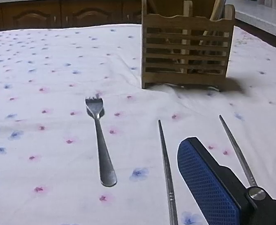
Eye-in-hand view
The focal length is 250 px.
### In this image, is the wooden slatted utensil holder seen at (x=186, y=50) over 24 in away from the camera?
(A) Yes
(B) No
(B) No

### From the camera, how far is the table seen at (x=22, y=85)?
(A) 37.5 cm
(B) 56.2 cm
(A) 37.5 cm

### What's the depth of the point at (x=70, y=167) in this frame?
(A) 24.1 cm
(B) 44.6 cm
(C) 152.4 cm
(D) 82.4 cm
(A) 24.1 cm

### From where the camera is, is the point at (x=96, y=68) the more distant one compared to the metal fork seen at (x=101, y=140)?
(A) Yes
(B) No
(A) Yes

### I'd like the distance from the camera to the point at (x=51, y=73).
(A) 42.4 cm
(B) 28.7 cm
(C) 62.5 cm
(A) 42.4 cm

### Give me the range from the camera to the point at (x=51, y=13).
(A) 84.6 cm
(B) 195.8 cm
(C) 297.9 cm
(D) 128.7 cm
(D) 128.7 cm

